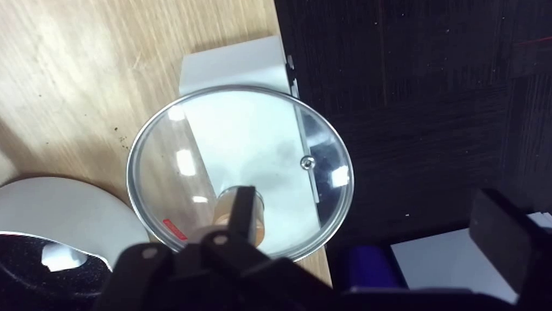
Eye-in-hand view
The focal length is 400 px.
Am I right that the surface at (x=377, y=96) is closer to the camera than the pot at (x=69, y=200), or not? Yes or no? no
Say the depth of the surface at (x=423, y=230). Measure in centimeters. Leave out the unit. 134.6
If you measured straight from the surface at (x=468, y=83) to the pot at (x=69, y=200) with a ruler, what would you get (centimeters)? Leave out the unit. 103.2
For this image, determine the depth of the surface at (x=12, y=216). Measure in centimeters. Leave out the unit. 32.0
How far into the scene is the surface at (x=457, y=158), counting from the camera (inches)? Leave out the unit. 46.9
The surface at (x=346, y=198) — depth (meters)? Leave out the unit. 0.306
